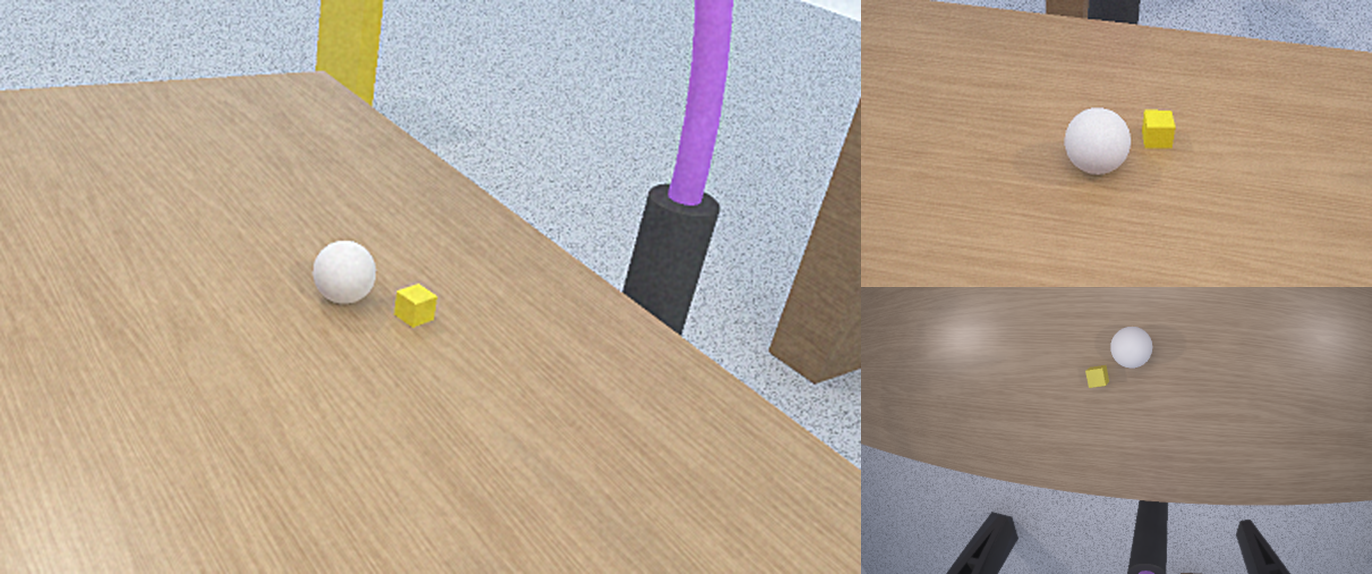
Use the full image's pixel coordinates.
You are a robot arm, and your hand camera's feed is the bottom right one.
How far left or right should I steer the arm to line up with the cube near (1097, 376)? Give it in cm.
Left: 5.8 centimetres
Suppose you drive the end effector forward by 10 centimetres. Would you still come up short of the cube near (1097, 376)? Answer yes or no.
Yes
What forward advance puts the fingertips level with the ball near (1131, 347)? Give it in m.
0.297 metres
